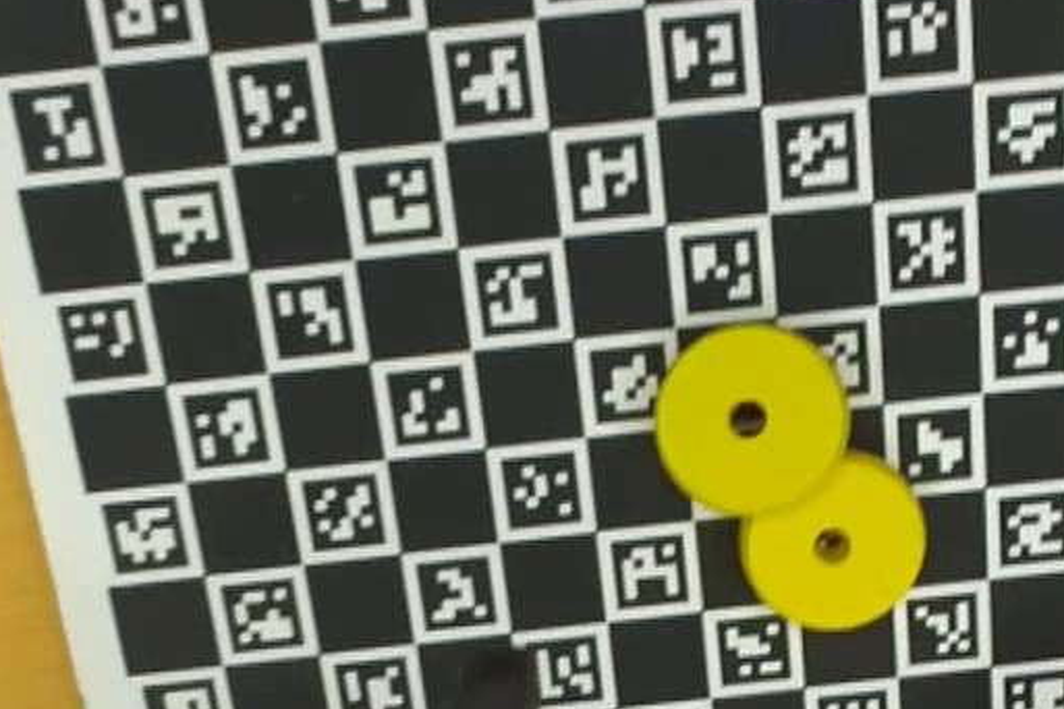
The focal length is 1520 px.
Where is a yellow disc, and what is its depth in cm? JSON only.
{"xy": [828, 550], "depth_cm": 31.0}
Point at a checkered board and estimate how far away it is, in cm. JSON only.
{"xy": [440, 119], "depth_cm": 28.4}
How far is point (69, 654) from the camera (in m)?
0.315
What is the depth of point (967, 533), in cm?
31.4
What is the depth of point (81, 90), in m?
0.279
